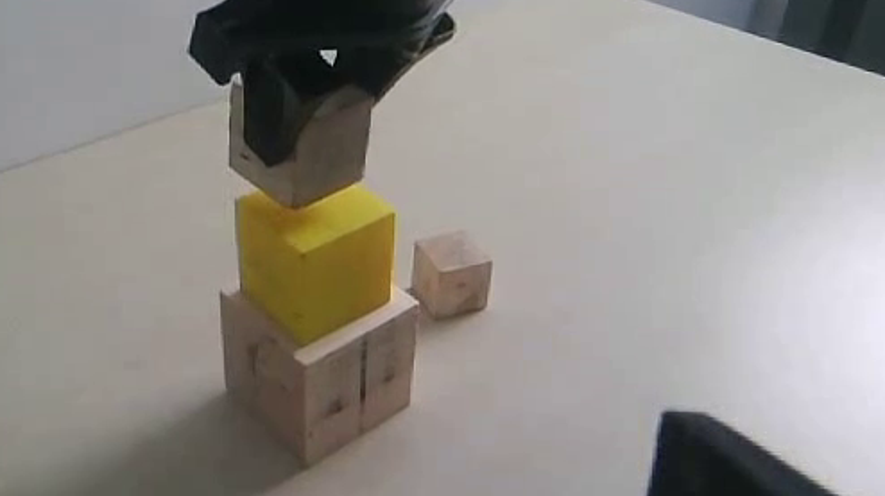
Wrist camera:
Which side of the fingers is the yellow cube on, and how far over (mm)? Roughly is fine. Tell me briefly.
For the yellow cube: 3mm to the left.

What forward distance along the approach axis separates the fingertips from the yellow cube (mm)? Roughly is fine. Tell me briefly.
293mm or so.

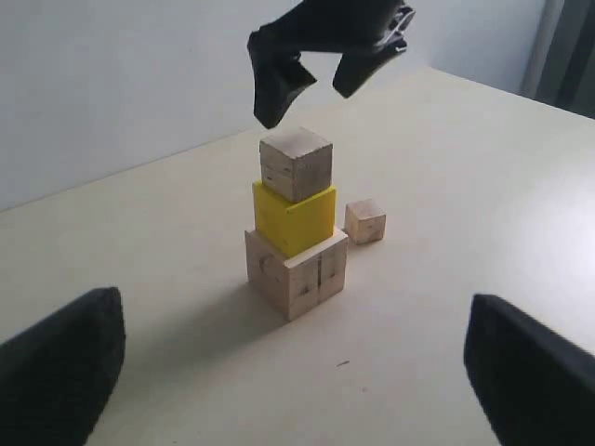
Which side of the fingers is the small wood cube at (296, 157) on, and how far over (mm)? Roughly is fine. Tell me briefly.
For the small wood cube at (296, 157): 1mm to the left.

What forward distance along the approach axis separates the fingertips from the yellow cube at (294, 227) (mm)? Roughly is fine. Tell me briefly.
296mm or so.

